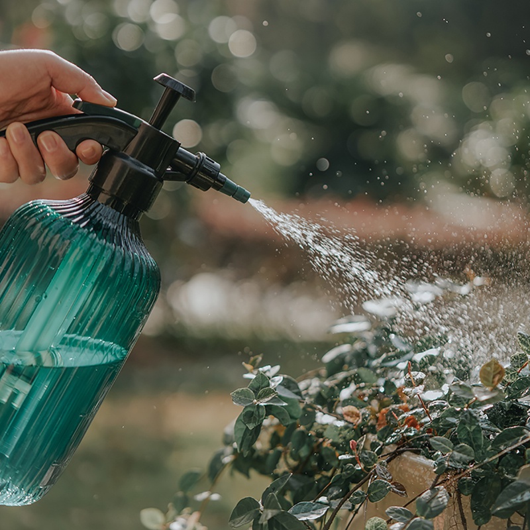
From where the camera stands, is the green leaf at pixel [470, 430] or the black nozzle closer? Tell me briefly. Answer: The nearer one is the green leaf.
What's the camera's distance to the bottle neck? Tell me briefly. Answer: I'd say 73.0 centimetres.
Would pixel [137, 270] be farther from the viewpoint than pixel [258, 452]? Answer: No.
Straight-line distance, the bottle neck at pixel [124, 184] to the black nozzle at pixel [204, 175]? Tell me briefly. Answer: Roughly 6.6 centimetres.
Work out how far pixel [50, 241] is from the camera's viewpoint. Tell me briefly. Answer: Estimated at 73.5 centimetres.
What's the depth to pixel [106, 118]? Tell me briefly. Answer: I'd estimate 73.6 centimetres.
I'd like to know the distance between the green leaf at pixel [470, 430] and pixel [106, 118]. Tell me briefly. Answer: I get 35.0 centimetres.
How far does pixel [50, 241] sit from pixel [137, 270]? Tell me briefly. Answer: The distance is about 6.9 centimetres.
